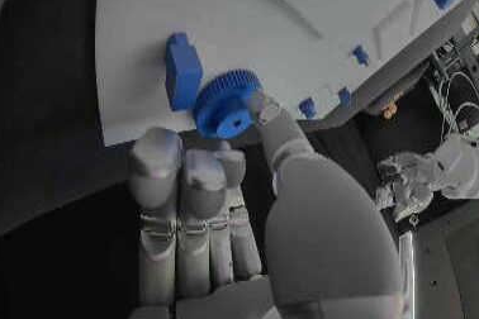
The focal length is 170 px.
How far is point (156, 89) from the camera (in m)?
0.087
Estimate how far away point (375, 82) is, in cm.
36.2
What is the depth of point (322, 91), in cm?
23.2
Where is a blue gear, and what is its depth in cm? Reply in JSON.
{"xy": [222, 109], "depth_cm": 11.7}
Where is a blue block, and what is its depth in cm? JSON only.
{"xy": [184, 68], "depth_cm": 5.9}
